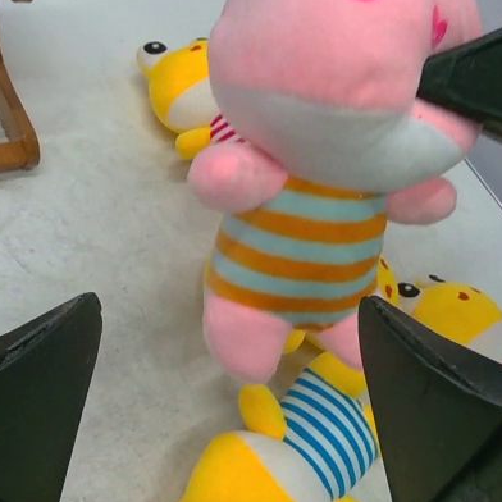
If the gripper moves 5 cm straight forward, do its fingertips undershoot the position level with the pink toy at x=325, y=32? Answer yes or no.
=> Yes.
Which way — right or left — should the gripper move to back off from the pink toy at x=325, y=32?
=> Left.
